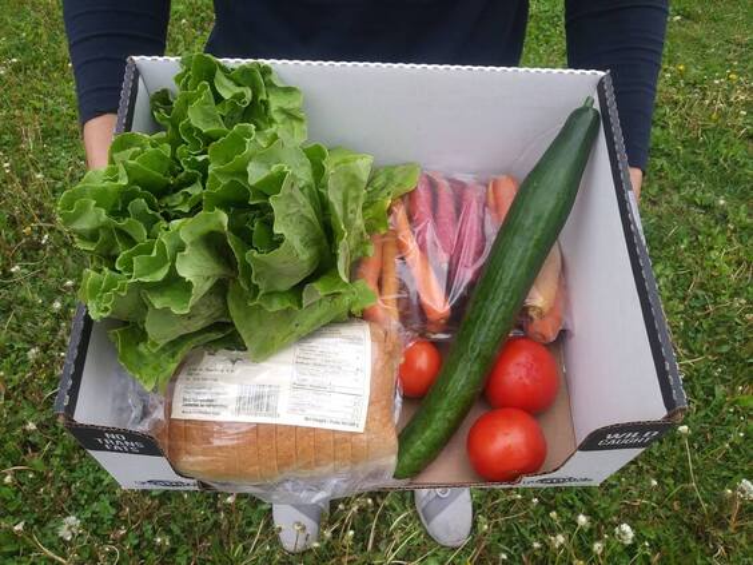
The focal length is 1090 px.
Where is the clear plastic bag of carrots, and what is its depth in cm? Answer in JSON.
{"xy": [451, 259], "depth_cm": 101.0}
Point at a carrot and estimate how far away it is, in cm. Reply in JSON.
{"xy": [419, 269], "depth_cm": 98.9}
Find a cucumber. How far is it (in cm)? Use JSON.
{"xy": [502, 289], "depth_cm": 94.9}
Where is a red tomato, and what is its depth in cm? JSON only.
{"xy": [506, 445], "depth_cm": 92.3}
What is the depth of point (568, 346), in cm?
103.4
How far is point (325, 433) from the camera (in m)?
0.858
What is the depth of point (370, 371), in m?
0.881
